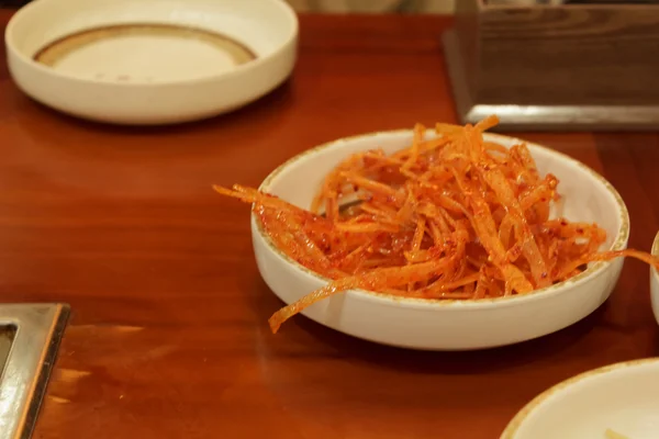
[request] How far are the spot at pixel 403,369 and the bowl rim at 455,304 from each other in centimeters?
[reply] Best guess: 4.1 centimeters.
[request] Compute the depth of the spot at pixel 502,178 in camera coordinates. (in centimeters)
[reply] The camera is 41.6 centimeters from the spot at pixel 502,178.
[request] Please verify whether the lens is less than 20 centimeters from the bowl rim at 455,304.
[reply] nope
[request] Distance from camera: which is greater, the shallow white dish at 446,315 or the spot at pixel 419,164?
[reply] The spot at pixel 419,164 is further.
